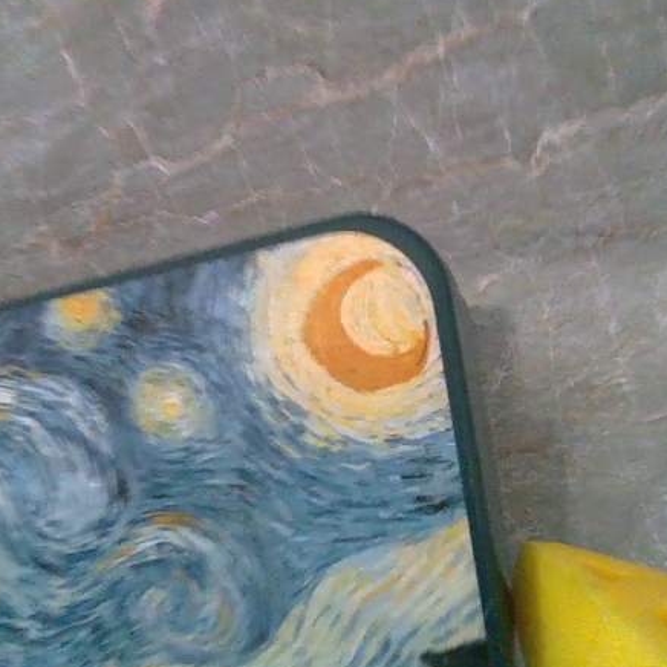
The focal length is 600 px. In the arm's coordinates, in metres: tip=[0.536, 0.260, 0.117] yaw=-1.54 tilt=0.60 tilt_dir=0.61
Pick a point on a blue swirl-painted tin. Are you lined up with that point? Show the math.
Blue swirl-painted tin: pixel (169, 424)
Going straight down, the gripper lands at: (283, 539)
Gap right in the picture ≈ -0.022 m
Gap up in the picture ≈ 0.020 m
Picture right, in the arm's axes = (cos(yaw), sin(yaw)) = (cos(-1.54), sin(-1.54)) = (0.031, -1.000)
Picture up, in the arm's axes = (-sin(yaw), cos(yaw)) = (1.000, 0.031)
Move = gap right × picture right + gap up × picture up = -0.022 × (0.031, -1.000) + 0.020 × (1.000, 0.031) = (0.019, 0.023) m
Target = tip + move = (0.536, 0.260) + (0.019, 0.023) = (0.555, 0.283) m
Distance to move = √(0.019² + 0.023²) = 0.030 m
Lined up (within 0.02 m)? 0.030 ≥ 0.02, so no
